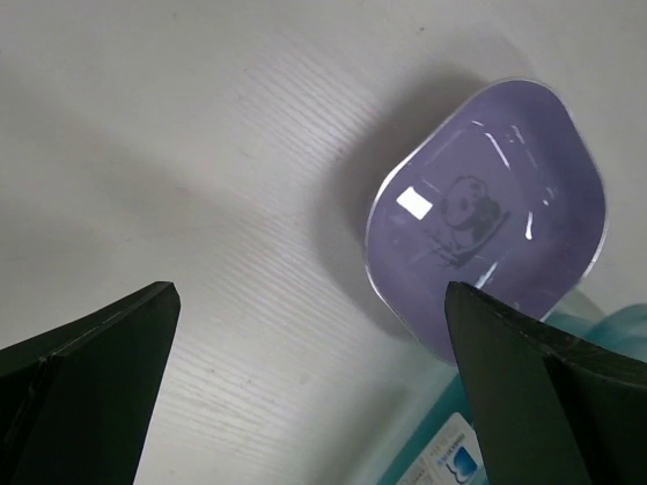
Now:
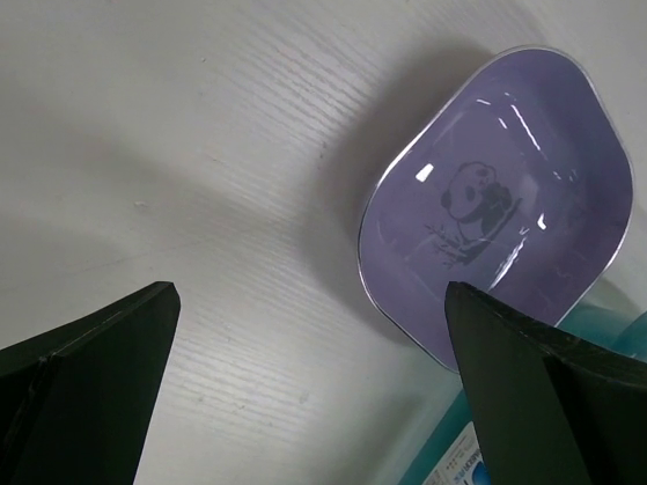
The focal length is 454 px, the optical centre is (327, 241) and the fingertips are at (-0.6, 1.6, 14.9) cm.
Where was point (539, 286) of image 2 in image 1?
[523, 290]
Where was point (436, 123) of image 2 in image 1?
[437, 137]
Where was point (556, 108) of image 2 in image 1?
[540, 133]
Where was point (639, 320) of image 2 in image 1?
[600, 325]
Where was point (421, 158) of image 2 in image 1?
[423, 168]
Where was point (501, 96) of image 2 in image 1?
[494, 119]
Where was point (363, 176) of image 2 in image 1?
[371, 180]
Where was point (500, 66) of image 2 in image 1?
[493, 93]
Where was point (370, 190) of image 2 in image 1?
[377, 192]
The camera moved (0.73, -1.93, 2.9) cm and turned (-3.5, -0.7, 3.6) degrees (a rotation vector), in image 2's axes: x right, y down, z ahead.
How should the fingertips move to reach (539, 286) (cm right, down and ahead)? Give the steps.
In image 1: (523, 290)
Lens distortion: small
With the camera's turn undone = (523, 290) rotated by (3.5, 0.7, -3.6) degrees = (531, 250)
Shift in y = 250 - 286 = -36 px
Pixels from centre = 250 - 241 = 9 px
Depth = (focal length * move down - pixels from centre * move ahead) / shift = (454 * (-1.93) - 9 * 2.9) / (-36) = (-876.22 - 26.1) / (-36) = -902.32 / (-36) = 25.1 cm
Right of the camera = (x - centre x) * depth / focal length = (539 - 327) * 25.1 / 454 = 11.7 cm
Down from the camera = (y - centre y) * depth / focal length = (286 - 241) * 25.1 / 454 = 2.5 cm
From the fingertips = (right, down, depth) - fingertips = (11.7, 2.5, 25.1) - (-0.6, 1.6, 14.9) = (12.3, 0.9, 10.2) cm
Between the fingers? no
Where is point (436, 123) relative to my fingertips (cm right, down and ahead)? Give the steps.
In image 1: (437, 137)
Lens distortion: small
With the camera's turn undone = (437, 137) rotated by (3.5, 0.7, -3.6) degrees = (437, 100)
Shift in y = 100 - 123 = -23 px
Pixels from centre = 100 - 241 = -141 px
Depth = (focal length * move down - pixels from centre * move ahead) / shift = (454 * (-1.93) - (-141) * 2.9) / (-23) = (-876.22 - (-408.9)) / (-23) = -467.32 / (-23) = 20.3 cm
Right of the camera = (x - centre x) * depth / focal length = (436 - 327) * 20.3 / 454 = 4.9 cm
Down from the camera = (y - centre y) * depth / focal length = (123 - 241) * 20.3 / 454 = -5.3 cm
From the fingertips = (right, down, depth) - fingertips = (4.9, -5.3, 20.3) - (-0.6, 1.6, 14.9) = (5.5, -6.9, 5.4) cm
Between the fingers? no
